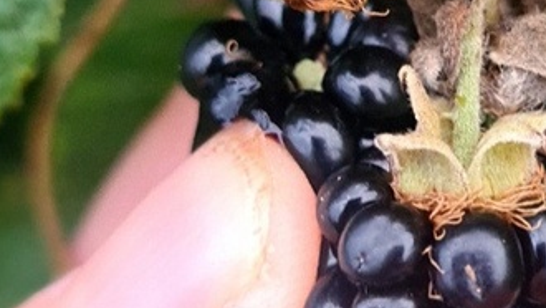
Looking at the ripe black blackberry at (303,77), how wide is it?

0.014 meters

what is distance of the ripe black blackberry at (303,77) to the camera

0.122 meters

